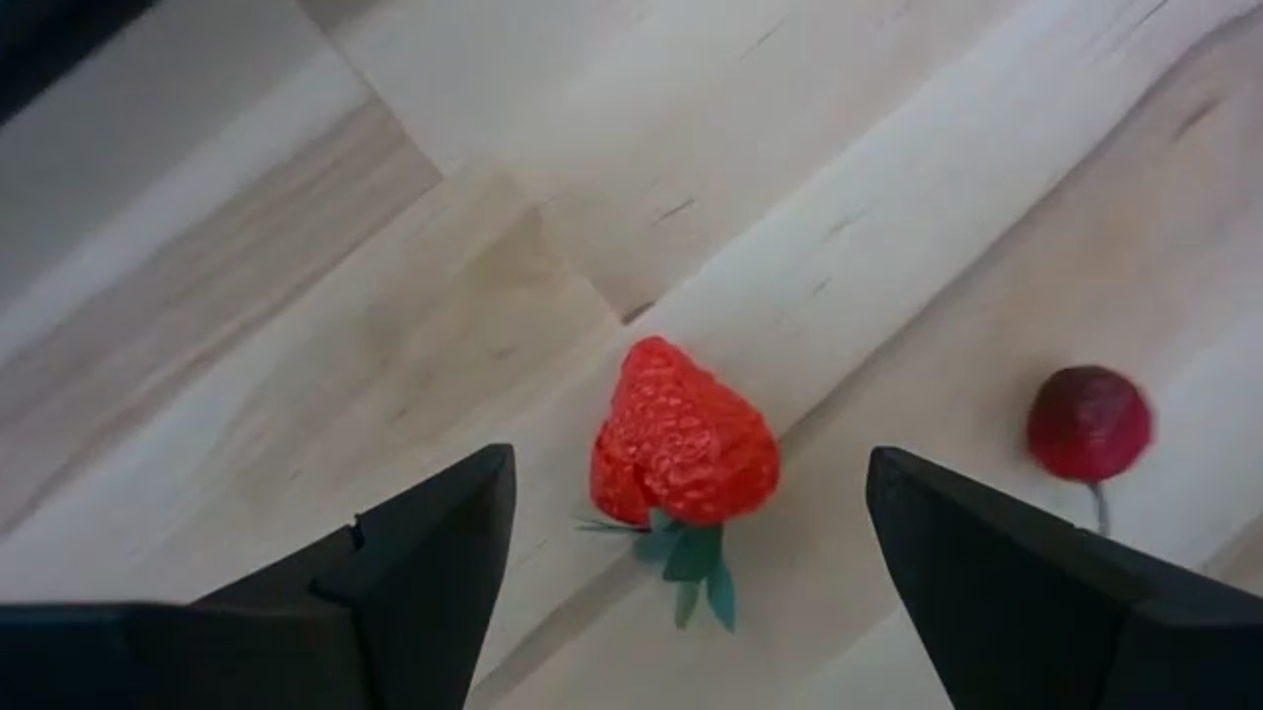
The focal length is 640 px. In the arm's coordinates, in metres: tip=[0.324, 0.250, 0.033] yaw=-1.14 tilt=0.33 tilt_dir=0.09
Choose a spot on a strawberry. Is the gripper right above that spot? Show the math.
Strawberry: pixel (679, 434)
Spot straight below the gripper: (695, 473)
Error right in the image ~ -0.003 m
Error up in the image ~ 0.007 m
Image right, in the arm's axes = (cos(yaw), sin(yaw)) = (cos(-1.14), sin(-1.14)) = (0.418, -0.909)
Image up, in the arm's axes = (-sin(yaw), cos(yaw)) = (0.909, 0.418)
Move = error right * image right + error up * image up = -0.003 * (0.418, -0.909) + 0.007 * (0.909, 0.418) = (0.005, 0.006) m
New position = tip + move = (0.324, 0.250) + (0.005, 0.006) = (0.329, 0.256) m
Length of the move = sqrt(0.005**2 + 0.006**2) = 0.008 m
Lined up (within 0.02 m)? 0.008 < 0.02, so yes
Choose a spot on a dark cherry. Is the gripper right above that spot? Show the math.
Dark cherry: pixel (1086, 423)
Spot straight below the gripper: (695, 473)
Error right in the image ~ 0.082 m
Error up in the image ~ 0.005 m
Image right, in the arm's axes = (cos(yaw), sin(yaw)) = (cos(-1.14), sin(-1.14)) = (0.418, -0.909)
Image up, in the arm's axes = (-sin(yaw), cos(yaw)) = (0.909, 0.418)
Move = error right * image right + error up * image up = 0.082 * (0.418, -0.909) + 0.005 * (0.909, 0.418) = (0.039, -0.072) m
New position = tip + move = (0.324, 0.250) + (0.039, -0.072) = (0.363, 0.178) m
Length of the move = sqrt(0.039**2 + (-0.072)**2) = 0.082 m
Lined up (within 0.02 m)? 0.082 >= 0.02, so no
